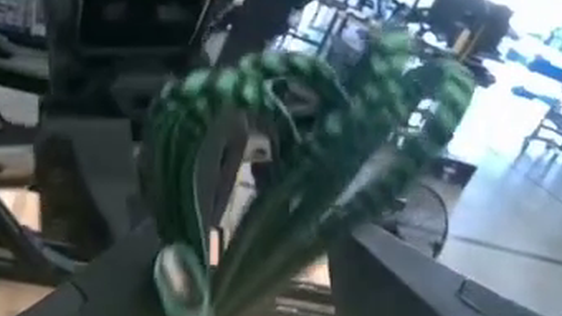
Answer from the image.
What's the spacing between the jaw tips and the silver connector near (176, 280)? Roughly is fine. approx. 3 cm
